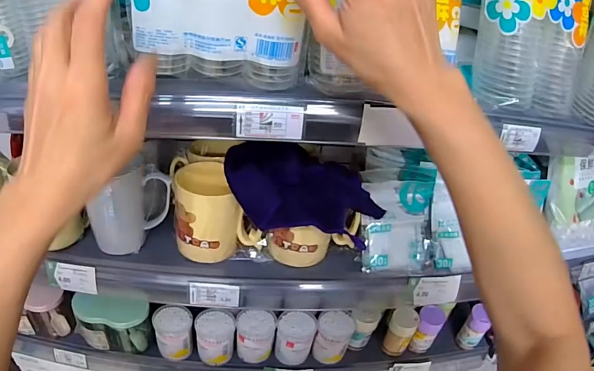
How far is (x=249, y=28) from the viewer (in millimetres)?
294

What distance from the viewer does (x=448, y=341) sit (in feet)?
2.089

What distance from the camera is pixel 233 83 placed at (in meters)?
0.354

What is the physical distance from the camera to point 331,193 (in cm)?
42.6

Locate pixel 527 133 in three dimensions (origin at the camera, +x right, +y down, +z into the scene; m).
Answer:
(0.256, -0.049, 0.375)

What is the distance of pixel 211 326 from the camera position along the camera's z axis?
530mm

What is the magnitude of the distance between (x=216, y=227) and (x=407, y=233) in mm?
235

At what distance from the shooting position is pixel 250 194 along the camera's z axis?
41.5 cm

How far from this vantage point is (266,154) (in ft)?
1.398

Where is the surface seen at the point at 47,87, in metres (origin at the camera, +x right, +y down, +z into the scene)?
(-0.139, -0.054, 0.184)

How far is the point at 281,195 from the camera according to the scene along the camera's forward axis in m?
0.415

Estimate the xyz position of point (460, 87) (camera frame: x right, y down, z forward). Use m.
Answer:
(0.109, -0.061, 0.237)

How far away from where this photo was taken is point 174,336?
0.522m

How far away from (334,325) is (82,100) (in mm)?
483
